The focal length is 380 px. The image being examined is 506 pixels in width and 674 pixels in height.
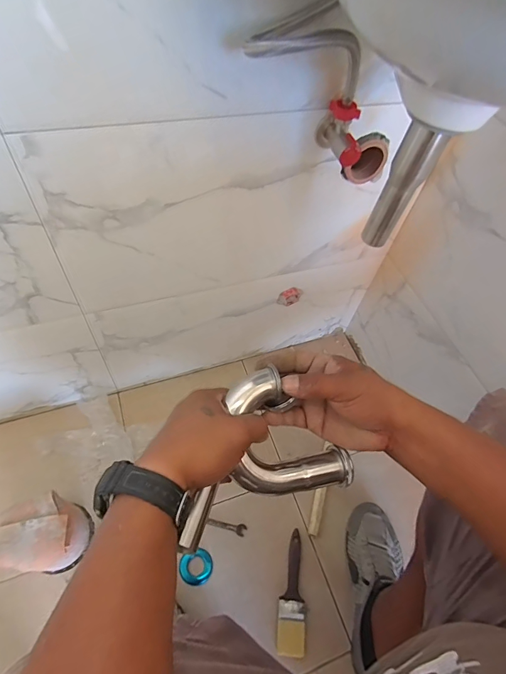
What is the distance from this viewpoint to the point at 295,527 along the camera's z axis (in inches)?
29.77

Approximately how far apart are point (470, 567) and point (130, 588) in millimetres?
397

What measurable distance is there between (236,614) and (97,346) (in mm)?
551

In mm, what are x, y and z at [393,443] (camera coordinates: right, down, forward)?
(132, 100, 356)

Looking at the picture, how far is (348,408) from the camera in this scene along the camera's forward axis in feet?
1.128

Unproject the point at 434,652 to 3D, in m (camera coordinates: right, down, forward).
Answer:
(0.142, 0.247, 0.296)

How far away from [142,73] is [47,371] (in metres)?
0.559

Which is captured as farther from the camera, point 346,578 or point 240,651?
point 346,578

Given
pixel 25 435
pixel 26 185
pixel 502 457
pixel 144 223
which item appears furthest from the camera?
pixel 25 435

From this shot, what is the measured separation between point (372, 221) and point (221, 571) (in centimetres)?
66.5

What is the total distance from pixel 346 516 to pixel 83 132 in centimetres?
77.9

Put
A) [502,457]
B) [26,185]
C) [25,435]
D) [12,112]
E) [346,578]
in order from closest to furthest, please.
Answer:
1. [502,457]
2. [12,112]
3. [26,185]
4. [346,578]
5. [25,435]

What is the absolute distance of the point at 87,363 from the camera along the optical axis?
0.747m

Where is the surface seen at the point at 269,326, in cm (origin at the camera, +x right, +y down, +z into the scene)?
(3.9, -2.4, 87.9)

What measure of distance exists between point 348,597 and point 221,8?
888mm

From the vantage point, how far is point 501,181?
0.522m

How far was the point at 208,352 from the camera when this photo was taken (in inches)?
34.47

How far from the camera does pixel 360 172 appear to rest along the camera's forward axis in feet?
1.931

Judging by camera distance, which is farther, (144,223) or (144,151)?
(144,223)

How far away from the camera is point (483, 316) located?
0.614 metres

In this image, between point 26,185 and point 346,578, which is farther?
point 346,578

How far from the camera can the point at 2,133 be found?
37.7 centimetres

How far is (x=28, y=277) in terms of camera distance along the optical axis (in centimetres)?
52.6
